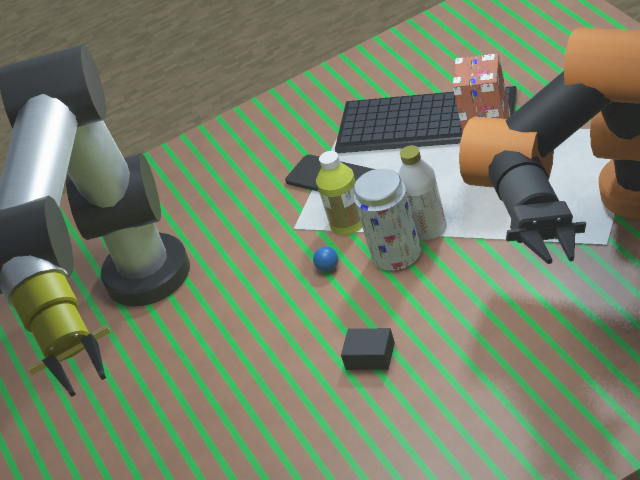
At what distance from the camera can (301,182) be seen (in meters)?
2.493

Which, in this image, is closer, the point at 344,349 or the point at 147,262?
the point at 344,349

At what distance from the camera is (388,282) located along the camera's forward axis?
2280mm

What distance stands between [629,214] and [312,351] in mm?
519

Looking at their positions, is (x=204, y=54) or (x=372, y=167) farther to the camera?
(x=204, y=54)

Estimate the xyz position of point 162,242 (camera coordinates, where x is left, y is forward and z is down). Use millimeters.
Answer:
(253, 2393, 4)

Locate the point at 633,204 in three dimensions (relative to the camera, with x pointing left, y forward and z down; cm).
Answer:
(-46.8, 222.9, -5.3)

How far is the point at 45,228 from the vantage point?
6.208ft

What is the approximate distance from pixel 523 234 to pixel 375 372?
1.045 ft

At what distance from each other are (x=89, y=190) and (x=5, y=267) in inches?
13.61

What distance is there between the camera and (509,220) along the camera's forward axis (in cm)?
231.5

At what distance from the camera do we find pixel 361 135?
99.87 inches

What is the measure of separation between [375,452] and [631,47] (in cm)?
64.9

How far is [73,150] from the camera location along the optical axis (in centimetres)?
212.9

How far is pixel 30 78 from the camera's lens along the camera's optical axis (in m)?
2.031

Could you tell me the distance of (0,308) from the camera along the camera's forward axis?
245.4cm

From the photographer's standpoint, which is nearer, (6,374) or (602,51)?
(602,51)
